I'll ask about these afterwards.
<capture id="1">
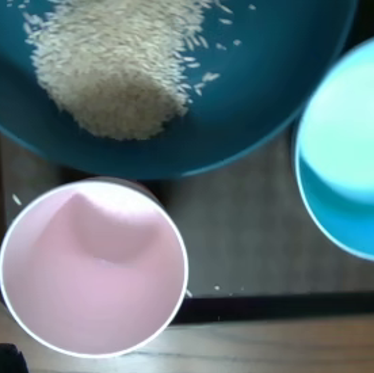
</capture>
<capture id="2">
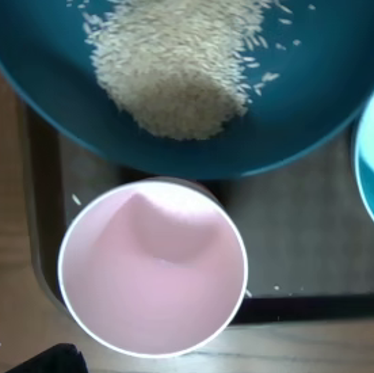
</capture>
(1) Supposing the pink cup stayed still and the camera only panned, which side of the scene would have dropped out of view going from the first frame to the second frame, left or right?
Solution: Right
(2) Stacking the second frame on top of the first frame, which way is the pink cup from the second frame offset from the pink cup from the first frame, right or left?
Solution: Right
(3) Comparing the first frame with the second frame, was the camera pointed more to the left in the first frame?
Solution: No
